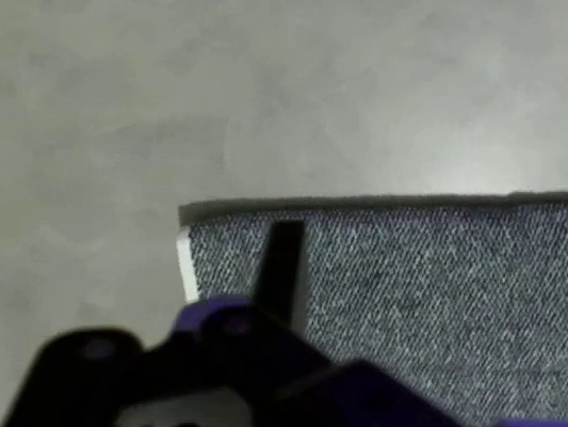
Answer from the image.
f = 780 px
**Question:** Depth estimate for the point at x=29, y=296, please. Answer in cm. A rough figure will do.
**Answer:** 54 cm

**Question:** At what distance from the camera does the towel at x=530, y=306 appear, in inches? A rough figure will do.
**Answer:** 18 in

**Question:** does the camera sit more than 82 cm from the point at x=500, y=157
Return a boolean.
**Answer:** false

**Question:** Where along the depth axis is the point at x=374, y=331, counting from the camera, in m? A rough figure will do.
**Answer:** 0.50 m

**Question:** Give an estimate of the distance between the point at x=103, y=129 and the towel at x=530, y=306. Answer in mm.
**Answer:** 279 mm

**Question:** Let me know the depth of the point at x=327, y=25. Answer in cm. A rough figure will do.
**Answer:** 43 cm

